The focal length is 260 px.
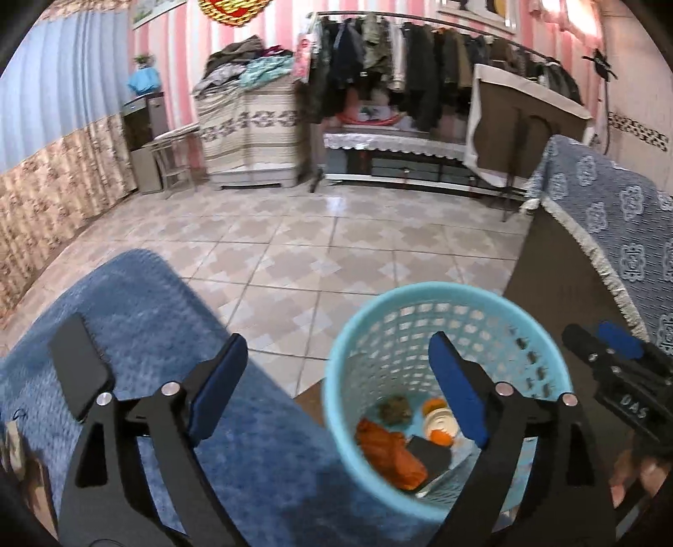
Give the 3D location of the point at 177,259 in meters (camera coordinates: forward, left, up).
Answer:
(1.175, 0.829, 0.044)

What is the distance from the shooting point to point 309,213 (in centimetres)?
151.9

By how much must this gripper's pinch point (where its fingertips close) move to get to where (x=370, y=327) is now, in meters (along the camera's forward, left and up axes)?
(0.127, -0.035, -0.025)

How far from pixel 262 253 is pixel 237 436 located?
109.9 cm

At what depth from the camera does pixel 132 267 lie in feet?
0.98

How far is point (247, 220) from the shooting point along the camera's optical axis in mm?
1469

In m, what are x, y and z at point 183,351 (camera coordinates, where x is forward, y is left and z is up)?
(0.211, 0.148, -0.081)

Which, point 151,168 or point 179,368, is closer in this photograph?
point 179,368

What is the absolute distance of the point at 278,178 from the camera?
181.7 cm

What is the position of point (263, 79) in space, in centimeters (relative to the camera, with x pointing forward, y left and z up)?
(132.3, 47.5, 122.7)

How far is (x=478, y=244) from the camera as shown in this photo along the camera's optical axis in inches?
49.90

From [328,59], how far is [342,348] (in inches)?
65.66

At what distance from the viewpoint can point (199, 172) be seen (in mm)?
2084

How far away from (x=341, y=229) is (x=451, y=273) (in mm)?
609

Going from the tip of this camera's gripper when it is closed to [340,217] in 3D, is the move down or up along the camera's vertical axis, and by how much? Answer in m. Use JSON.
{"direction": "up", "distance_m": 0.326}

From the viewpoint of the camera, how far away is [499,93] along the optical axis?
108.0 cm

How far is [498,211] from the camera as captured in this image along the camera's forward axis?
163.1 centimetres

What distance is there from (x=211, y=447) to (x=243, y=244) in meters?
1.21

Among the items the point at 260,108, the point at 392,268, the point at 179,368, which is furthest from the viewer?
the point at 260,108

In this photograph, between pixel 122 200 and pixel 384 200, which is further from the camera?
pixel 122 200

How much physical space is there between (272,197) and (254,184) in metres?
0.25

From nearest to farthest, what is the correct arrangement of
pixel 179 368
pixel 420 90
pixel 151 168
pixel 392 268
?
pixel 179 368, pixel 392 268, pixel 420 90, pixel 151 168

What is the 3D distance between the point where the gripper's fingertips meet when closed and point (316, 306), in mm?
814

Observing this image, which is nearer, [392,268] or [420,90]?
[392,268]

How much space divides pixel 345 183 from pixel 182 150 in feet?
5.08

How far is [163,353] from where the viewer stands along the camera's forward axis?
0.20m

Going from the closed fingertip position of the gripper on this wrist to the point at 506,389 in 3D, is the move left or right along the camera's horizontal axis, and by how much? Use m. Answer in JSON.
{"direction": "right", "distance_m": 0.056}
